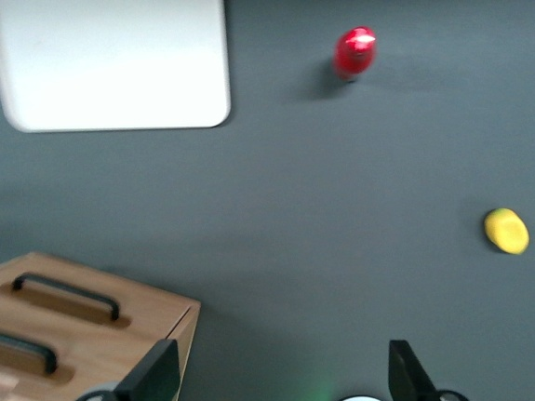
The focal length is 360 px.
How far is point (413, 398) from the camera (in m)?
0.106
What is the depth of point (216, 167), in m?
0.622
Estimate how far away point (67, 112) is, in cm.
60.8
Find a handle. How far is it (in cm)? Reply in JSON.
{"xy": [23, 344], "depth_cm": 41.6}
